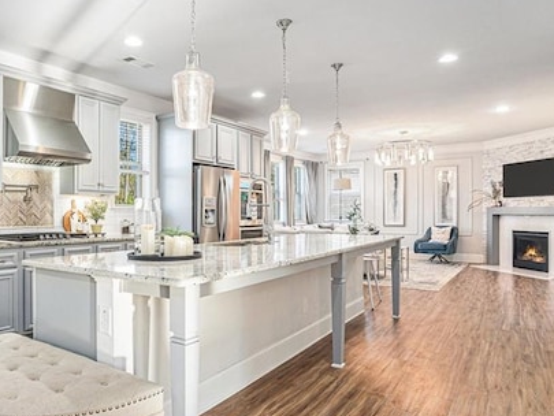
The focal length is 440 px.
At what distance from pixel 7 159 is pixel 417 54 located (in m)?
4.02

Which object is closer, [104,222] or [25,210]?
[25,210]

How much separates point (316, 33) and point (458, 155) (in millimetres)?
7594

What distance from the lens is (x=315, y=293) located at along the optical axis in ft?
13.0

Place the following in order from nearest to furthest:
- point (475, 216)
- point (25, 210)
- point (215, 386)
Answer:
point (215, 386) → point (25, 210) → point (475, 216)

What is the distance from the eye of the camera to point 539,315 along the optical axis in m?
5.23

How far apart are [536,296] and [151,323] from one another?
5875mm

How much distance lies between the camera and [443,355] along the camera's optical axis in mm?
3721

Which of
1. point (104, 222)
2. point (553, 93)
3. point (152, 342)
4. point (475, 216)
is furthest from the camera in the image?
point (475, 216)

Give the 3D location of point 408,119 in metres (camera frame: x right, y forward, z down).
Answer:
(2.08, 7.50, -1.43)

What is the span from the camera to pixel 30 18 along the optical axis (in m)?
3.21

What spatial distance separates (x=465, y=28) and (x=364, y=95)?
2.06m

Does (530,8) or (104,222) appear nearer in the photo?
(530,8)

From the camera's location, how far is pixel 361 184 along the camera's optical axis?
1162cm

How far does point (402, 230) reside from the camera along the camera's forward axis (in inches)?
439

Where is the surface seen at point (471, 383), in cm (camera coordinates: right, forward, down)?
(125, 313, 115)

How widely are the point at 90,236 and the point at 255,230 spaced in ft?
8.72

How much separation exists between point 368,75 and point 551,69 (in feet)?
6.15

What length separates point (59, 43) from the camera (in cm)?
373

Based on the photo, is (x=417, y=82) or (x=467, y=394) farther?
(x=417, y=82)

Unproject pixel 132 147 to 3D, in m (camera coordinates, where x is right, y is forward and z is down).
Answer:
(-1.81, 5.31, -0.76)

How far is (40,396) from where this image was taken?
1.53 metres

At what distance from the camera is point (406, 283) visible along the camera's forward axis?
23.3 feet
